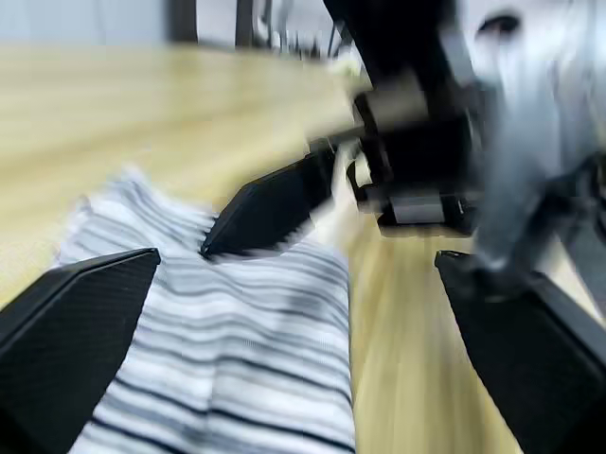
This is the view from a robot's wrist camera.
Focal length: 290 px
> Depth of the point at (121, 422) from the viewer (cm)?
Around 12 centimeters.
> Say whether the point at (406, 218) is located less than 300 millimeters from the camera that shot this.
Yep
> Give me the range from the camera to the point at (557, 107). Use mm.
Estimated at 64 millimeters.
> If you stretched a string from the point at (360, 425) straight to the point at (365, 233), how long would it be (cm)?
About 17 centimeters.
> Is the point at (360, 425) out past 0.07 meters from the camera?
Yep
